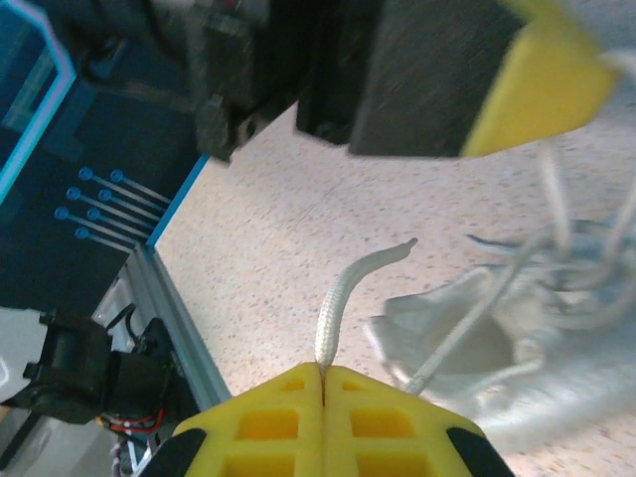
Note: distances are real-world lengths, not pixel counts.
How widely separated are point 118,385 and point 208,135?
35.8cm

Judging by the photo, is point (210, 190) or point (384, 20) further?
point (210, 190)

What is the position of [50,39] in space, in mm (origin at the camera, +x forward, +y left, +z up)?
(506, 354, 267)

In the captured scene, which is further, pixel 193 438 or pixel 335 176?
pixel 335 176

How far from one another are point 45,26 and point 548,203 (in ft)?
2.02

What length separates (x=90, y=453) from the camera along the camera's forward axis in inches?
19.86

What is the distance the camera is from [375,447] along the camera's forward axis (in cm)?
5.8

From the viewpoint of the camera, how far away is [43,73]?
51.6 centimetres

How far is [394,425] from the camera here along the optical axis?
2.83 inches

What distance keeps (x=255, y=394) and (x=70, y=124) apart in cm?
62.5

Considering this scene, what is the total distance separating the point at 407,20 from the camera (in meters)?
0.09

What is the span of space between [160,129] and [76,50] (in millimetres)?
512

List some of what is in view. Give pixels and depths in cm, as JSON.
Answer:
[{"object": "aluminium rail", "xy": [174, 318], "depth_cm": 49.2}, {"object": "dark wall panel", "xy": [89, 109], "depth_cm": 56.0}]

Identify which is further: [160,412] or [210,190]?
[210,190]

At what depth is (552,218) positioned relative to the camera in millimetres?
235

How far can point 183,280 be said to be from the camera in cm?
51.6

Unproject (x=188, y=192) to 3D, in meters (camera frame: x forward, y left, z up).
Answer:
(0.616, 0.208, 0.080)

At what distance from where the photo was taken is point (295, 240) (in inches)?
15.41
